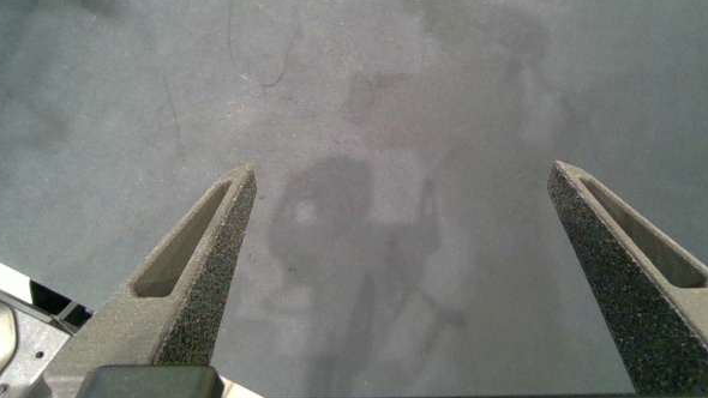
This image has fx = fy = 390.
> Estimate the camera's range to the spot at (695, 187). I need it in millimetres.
I'd estimate 312 mm.
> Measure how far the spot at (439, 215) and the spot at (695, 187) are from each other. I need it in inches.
It's about 8.6 in.
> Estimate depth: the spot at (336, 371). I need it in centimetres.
Roughly 31.9 cm from the viewpoint.
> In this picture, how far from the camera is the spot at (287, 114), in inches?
Somewhere near 11.5 in.
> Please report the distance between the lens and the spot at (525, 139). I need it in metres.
Estimated at 0.302 m.
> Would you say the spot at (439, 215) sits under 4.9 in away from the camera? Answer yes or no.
No
